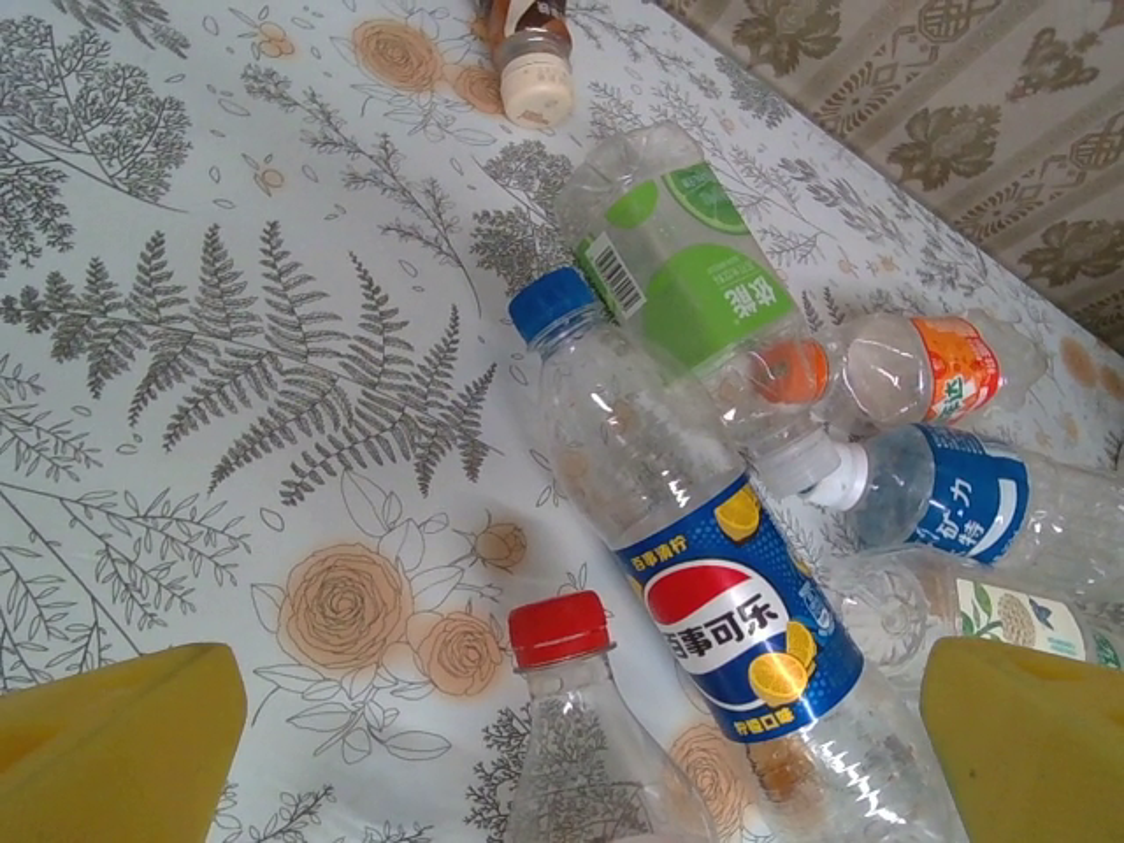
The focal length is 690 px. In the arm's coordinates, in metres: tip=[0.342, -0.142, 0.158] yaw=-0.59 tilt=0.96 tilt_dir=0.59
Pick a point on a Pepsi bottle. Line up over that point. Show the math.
Pepsi bottle: at (738, 633)
Going straight down, the gripper lands at: (357, 699)
Offset right in the picture ≈ 0.106 m
Offset up in the picture ≈ 0.018 m
Picture right, in the arm's axes = (cos(yaw), sin(yaw)) = (cos(-0.59), sin(-0.59)) = (0.831, -0.556)
Picture up, in the arm's axes = (-sin(yaw), cos(yaw)) = (0.556, 0.831)
Move = offset right · picture right + offset up · picture up = 0.106 · (0.831, -0.556) + 0.018 · (0.556, 0.831) = (0.098, -0.044) m
New position = tip + move = (0.342, -0.142) + (0.098, -0.044) = (0.440, -0.186) m
Distance to move = √(0.098² + (-0.044)²) = 0.107 m
Lined up to begin with (within 0.02 m)? 0.107 ≥ 0.02, so no
